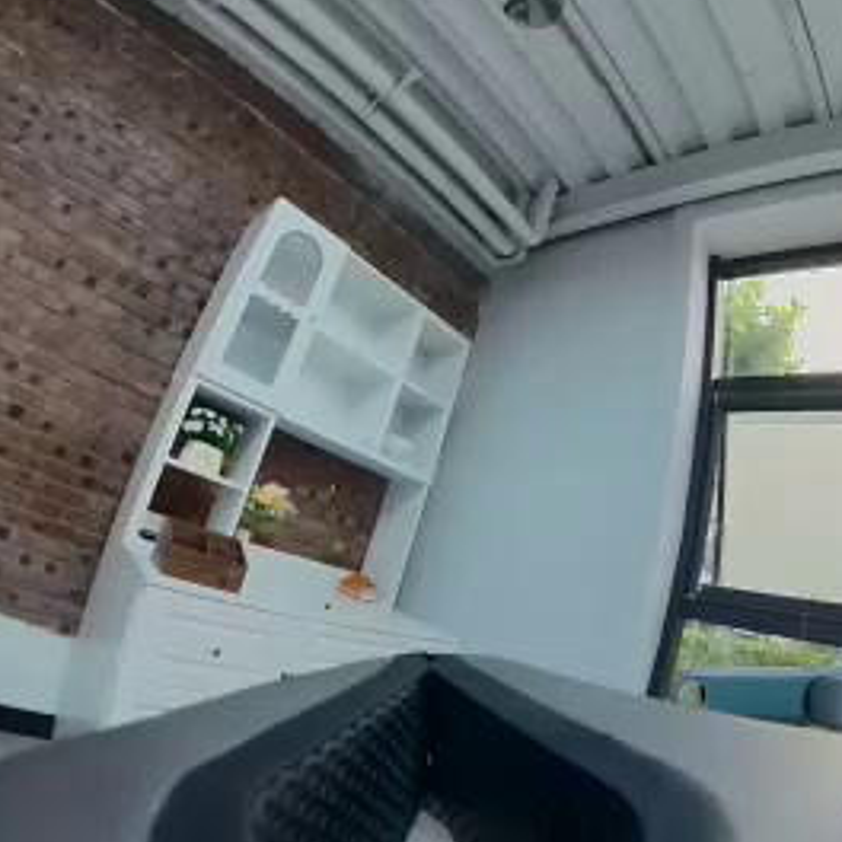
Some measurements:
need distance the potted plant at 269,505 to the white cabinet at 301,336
55.8 cm
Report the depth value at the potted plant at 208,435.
137.8 cm
